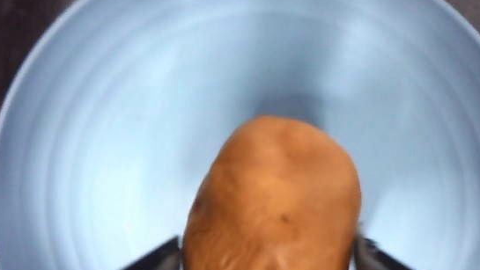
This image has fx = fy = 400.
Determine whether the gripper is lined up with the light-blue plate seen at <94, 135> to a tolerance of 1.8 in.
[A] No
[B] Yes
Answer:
A
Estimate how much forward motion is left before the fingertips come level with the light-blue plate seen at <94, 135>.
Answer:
1.3 in
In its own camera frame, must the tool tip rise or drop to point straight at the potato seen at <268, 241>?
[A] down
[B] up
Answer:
B
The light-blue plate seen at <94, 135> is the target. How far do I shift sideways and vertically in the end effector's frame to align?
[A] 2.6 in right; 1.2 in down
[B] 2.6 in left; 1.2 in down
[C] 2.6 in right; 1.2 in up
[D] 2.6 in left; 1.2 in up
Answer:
D
